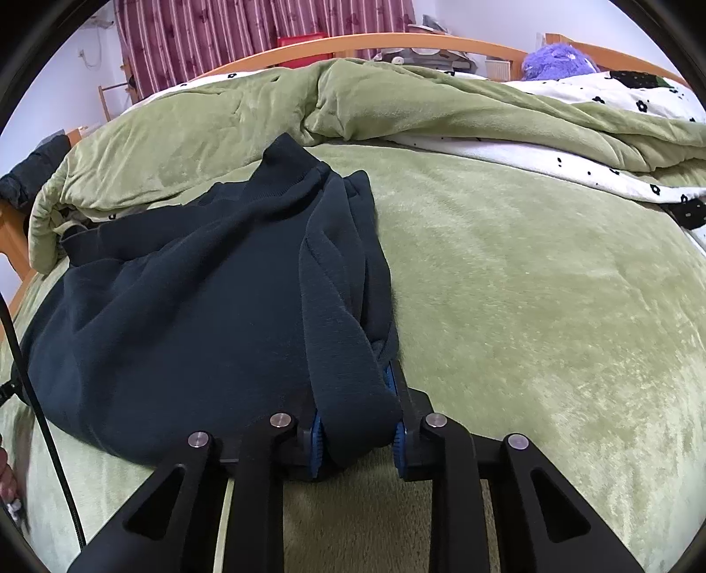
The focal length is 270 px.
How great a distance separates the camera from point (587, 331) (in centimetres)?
13.1

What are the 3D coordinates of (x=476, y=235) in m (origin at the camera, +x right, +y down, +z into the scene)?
(0.097, -0.054, 0.205)

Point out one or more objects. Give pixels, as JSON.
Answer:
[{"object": "purple plush toy", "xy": [556, 57]}, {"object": "black cable", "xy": [48, 440]}]

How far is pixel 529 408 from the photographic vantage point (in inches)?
4.38

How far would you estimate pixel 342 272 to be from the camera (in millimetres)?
144

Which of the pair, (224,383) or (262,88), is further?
(262,88)

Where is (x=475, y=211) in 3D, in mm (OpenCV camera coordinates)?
(110, -84, 228)

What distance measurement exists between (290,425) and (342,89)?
46.9cm

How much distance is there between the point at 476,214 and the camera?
0.738 ft

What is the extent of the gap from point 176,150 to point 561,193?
0.653 meters

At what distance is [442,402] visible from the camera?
0.123 meters

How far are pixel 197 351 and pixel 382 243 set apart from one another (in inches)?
6.20

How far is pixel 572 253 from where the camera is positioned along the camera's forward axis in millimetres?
180

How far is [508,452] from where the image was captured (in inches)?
2.39

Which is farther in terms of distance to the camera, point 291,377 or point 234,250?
point 234,250

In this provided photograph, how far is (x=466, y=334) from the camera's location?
0.147 m

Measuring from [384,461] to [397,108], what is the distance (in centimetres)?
40.9

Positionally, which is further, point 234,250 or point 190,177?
point 190,177
